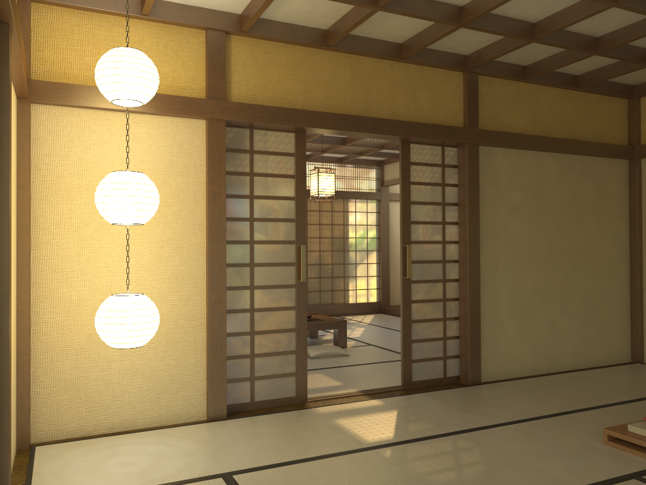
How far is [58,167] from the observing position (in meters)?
3.75

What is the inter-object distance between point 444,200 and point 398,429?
89.2 inches

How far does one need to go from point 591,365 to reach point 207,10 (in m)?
5.07

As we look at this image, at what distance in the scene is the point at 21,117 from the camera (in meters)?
3.57

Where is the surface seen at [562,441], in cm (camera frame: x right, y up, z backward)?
(155, -128, -362)

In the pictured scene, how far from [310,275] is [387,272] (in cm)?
163

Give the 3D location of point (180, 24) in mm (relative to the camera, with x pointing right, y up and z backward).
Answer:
(-1042, 1585, -4081)

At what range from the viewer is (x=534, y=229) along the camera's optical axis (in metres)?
5.58

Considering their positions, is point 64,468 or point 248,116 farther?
point 248,116

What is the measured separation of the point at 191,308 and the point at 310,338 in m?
3.94

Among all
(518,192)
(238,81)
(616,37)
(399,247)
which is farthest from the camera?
(399,247)

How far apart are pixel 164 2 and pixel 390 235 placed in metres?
7.71

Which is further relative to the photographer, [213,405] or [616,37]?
[616,37]

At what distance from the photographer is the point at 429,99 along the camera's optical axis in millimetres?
5055

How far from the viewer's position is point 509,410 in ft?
14.2

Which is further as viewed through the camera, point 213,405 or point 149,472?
point 213,405

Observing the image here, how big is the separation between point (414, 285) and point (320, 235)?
5.47 m

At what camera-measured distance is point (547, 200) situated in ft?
18.6

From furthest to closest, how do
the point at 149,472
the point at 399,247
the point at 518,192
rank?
1. the point at 399,247
2. the point at 518,192
3. the point at 149,472

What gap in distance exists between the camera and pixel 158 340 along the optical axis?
4.01 m

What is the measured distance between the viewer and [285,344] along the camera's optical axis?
4567 millimetres

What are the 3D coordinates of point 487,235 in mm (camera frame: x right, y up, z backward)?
(1570, 63, -5324)

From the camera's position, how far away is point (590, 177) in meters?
5.93
